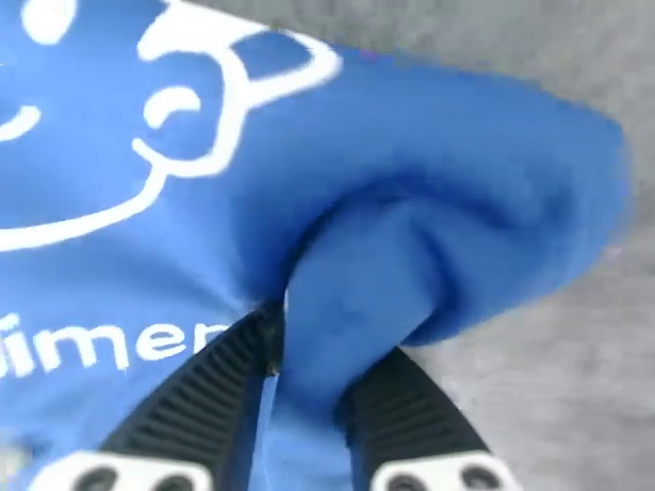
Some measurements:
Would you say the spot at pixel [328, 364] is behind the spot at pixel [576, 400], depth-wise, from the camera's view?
no
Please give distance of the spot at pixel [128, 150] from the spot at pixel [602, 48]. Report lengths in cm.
11.6 centimeters
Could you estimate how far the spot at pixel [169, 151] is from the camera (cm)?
11.5 centimeters
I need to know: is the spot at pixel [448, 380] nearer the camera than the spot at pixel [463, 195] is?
no
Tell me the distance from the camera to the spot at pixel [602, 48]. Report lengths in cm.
10.7 centimeters
